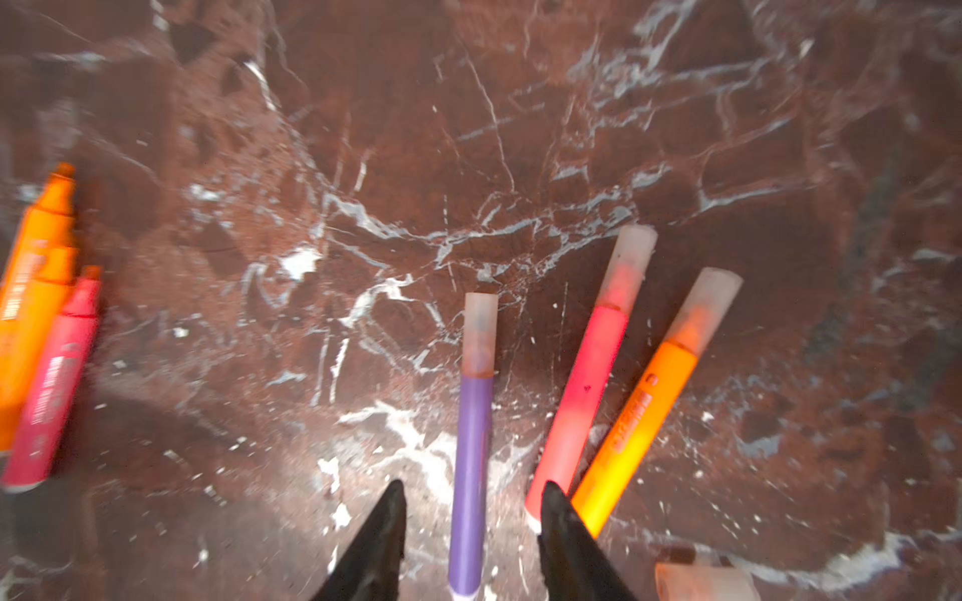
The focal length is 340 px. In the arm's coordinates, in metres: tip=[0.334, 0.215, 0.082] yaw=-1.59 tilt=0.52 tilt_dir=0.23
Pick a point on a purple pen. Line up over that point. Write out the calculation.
Purple pen: pixel (471, 457)
Going straight down, the gripper lands at: (483, 427)
Offset right in the picture ≈ -0.006 m
Offset up in the picture ≈ -0.013 m
Picture right, in the arm's axes = (cos(yaw), sin(yaw)) = (cos(-1.59), sin(-1.59)) = (-0.019, -1.000)
Picture up, in the arm's axes = (-sin(yaw), cos(yaw)) = (1.000, -0.019)
Move = offset right × picture right + offset up × picture up = -0.006 × (-0.019, -1.000) + (-0.013) × (1.000, -0.019) = (-0.013, 0.006) m
Target = tip + move = (0.334, 0.215) + (-0.013, 0.006) = (0.321, 0.221) m
Length of the move = √((-0.013)² + 0.006²) = 0.014 m
Lined up to begin with (within 0.02 m)? 0.014 < 0.02, so yes
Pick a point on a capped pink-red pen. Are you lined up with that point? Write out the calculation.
Capped pink-red pen: pixel (582, 396)
Going straight down, the gripper lands at: (483, 427)
Offset right in the picture ≈ 0.043 m
Offset up in the picture ≈ 0.014 m
Picture right, in the arm's axes = (cos(yaw), sin(yaw)) = (cos(-1.59), sin(-1.59)) = (-0.019, -1.000)
Picture up, in the arm's axes = (-sin(yaw), cos(yaw)) = (1.000, -0.019)
Move = offset right × picture right + offset up × picture up = 0.043 × (-0.019, -1.000) + 0.014 × (1.000, -0.019) = (0.013, -0.043) m
Target = tip + move = (0.334, 0.215) + (0.013, -0.043) = (0.347, 0.172) m
Length of the move = √(0.013² + (-0.043)²) = 0.045 m
Lined up (within 0.02 m)? 0.045 ≥ 0.02, so no
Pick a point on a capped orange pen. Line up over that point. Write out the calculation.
Capped orange pen: pixel (640, 416)
Going straight down, the gripper lands at: (483, 427)
Offset right in the picture ≈ 0.067 m
Offset up in the picture ≈ 0.006 m
Picture right, in the arm's axes = (cos(yaw), sin(yaw)) = (cos(-1.59), sin(-1.59)) = (-0.019, -1.000)
Picture up, in the arm's axes = (-sin(yaw), cos(yaw)) = (1.000, -0.019)
Move = offset right × picture right + offset up × picture up = 0.067 × (-0.019, -1.000) + 0.006 × (1.000, -0.019) = (0.005, -0.067) m
Target = tip + move = (0.334, 0.215) + (0.005, -0.067) = (0.339, 0.148) m
Length of the move = √(0.005² + (-0.067)²) = 0.067 m
Lined up to begin with (within 0.02 m)? 0.067 ≥ 0.02, so no
